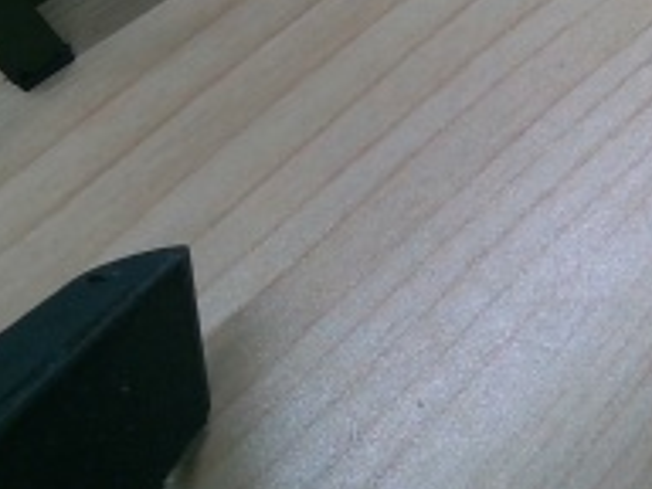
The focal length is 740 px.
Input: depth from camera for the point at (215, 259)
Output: 8.1 centimetres
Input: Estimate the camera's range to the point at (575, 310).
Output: 7.1 centimetres
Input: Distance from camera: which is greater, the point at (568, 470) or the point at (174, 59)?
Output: the point at (174, 59)
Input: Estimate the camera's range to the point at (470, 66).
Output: 8.6 centimetres
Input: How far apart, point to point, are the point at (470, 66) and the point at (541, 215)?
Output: 2.2 centimetres
